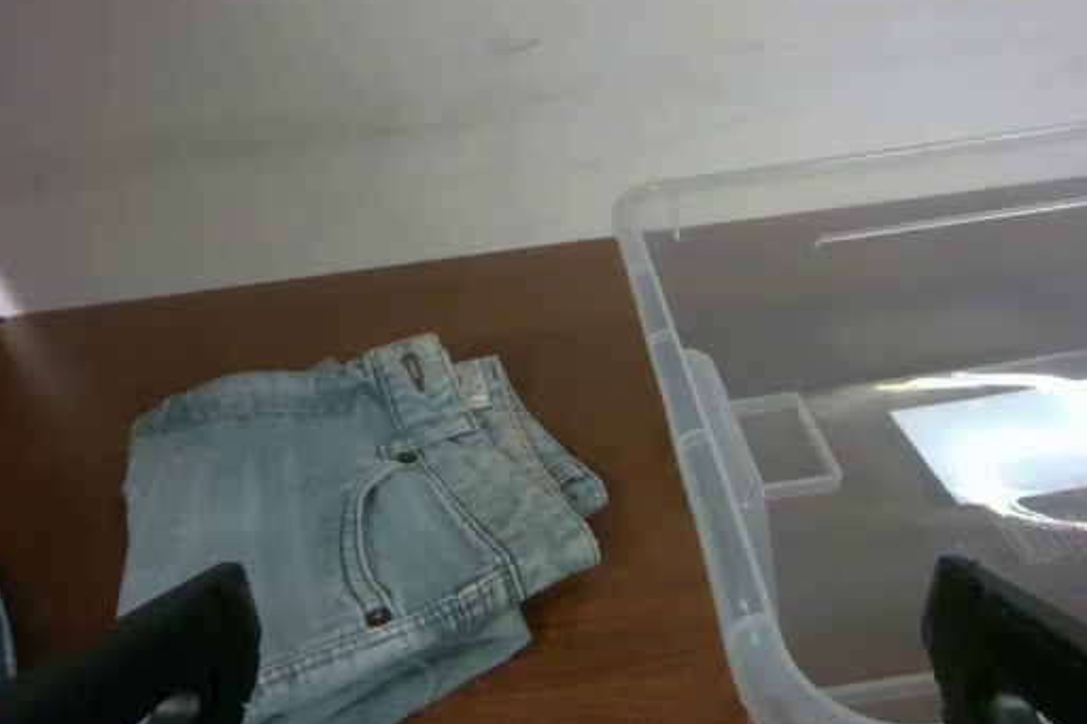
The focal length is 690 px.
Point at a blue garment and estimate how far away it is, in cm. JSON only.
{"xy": [328, 476], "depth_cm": 34.2}
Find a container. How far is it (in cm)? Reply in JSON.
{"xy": [960, 319], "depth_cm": 38.1}
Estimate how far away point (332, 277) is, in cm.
63.1
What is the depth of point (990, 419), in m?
0.356
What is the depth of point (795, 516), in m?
0.324
